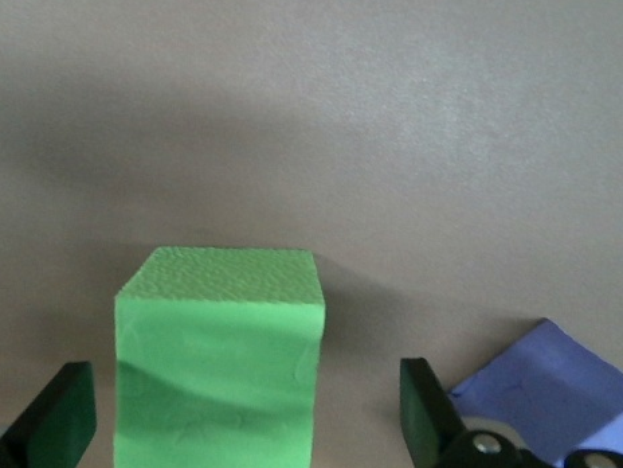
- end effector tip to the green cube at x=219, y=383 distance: 18 millimeters
